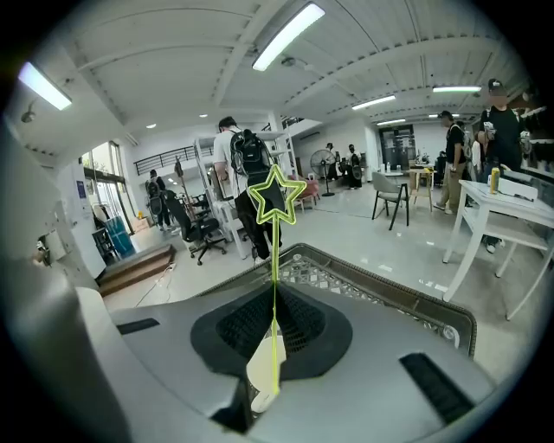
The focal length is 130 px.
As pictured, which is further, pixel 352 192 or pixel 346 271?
pixel 352 192

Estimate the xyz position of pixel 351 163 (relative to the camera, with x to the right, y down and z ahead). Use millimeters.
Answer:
(2330, -1731, 3581)

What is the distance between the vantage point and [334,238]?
1634 mm

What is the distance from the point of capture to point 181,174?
6.101ft

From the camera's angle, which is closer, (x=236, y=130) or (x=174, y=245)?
(x=236, y=130)

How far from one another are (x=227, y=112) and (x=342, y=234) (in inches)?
141.04

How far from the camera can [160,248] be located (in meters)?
2.073

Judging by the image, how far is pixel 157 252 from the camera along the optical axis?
194.4 cm

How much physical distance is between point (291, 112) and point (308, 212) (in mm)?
3104

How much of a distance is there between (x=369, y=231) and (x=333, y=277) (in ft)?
5.270

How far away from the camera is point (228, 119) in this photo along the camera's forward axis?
1.114 m

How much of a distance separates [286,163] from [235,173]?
2.155 metres

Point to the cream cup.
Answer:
[258, 371]

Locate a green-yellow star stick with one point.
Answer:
(275, 196)

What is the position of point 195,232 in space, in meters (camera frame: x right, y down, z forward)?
(-1.172, 0.187, 1.684)

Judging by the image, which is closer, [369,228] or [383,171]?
[369,228]

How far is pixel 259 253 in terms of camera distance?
1.353m

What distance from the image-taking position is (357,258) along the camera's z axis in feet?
3.914

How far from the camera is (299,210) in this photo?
9.702 ft
